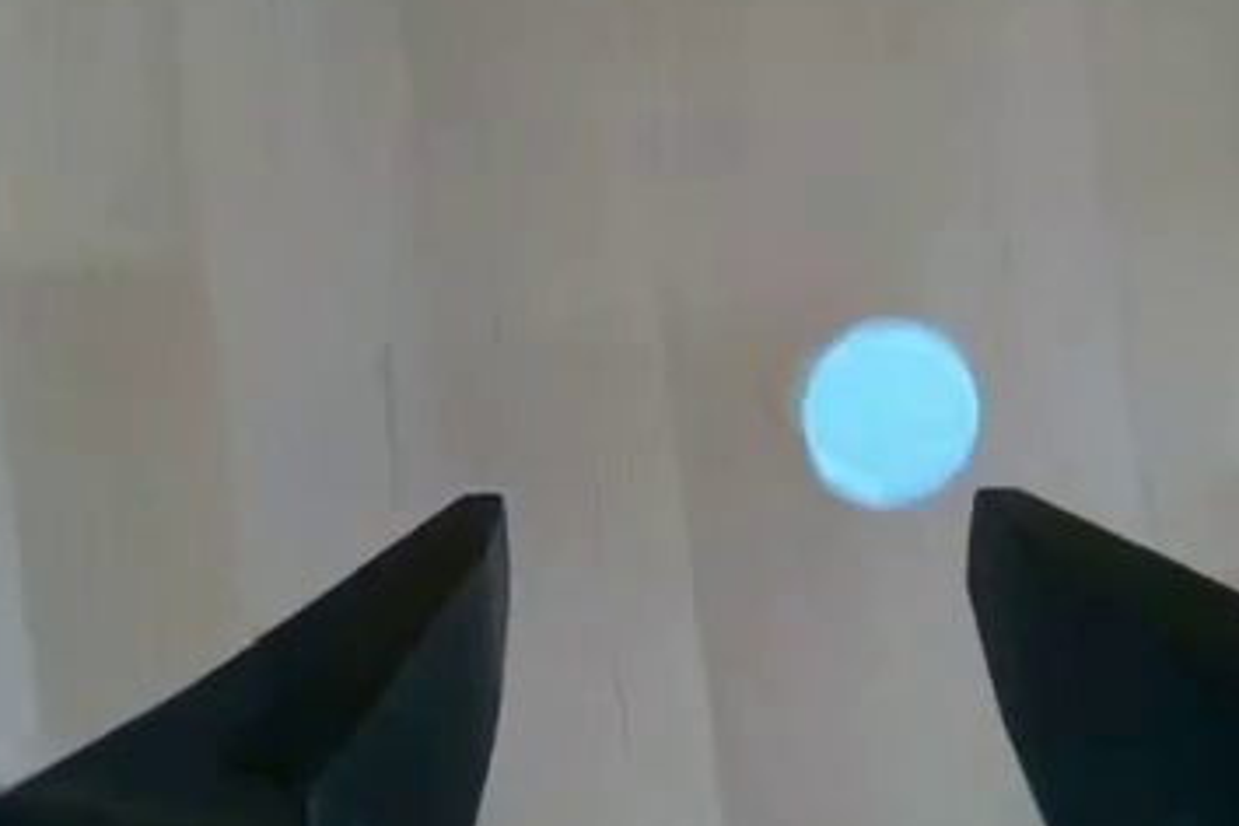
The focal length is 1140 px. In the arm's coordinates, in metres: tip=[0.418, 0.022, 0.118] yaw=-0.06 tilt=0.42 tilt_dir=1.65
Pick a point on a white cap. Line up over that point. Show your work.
White cap: pixel (894, 411)
Where the gripper would land: (723, 470)
Gap right in the image ≈ 0.023 m
Gap up in the image ≈ 0.012 m
Image right, in the arm's axes = (cos(yaw), sin(yaw)) = (cos(-0.06), sin(-0.06)) = (0.998, -0.060)
Image up, in the arm's axes = (-sin(yaw), cos(yaw)) = (0.060, 0.998)
Move = gap right · image right + gap up · image up = 0.023 · (0.998, -0.060) + 0.012 · (0.060, 0.998) = (0.024, 0.011) m
New position = tip + move = (0.418, 0.022) + (0.024, 0.011) = (0.442, 0.033) m
Length of the move = √(0.024² + 0.011²) = 0.026 m
Lined up to begin with (within 0.02 m)? 0.026 ≥ 0.02, so no
